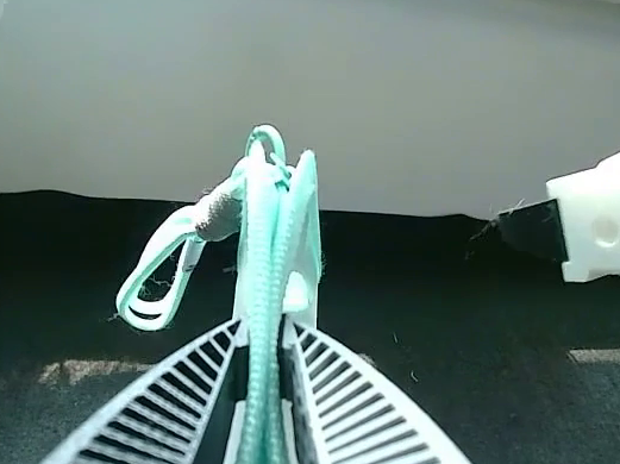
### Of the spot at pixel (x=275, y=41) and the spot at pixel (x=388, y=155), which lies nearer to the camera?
spot at pixel (x=275, y=41)

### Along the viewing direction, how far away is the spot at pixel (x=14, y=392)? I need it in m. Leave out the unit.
0.349

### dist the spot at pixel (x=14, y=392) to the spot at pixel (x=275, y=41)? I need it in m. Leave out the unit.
0.304

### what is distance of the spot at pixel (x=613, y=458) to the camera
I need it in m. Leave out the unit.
0.391

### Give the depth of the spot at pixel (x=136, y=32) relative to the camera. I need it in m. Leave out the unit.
0.384

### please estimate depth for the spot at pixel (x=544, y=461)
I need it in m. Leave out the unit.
0.380

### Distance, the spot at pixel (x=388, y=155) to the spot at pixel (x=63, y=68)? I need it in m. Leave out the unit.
0.275

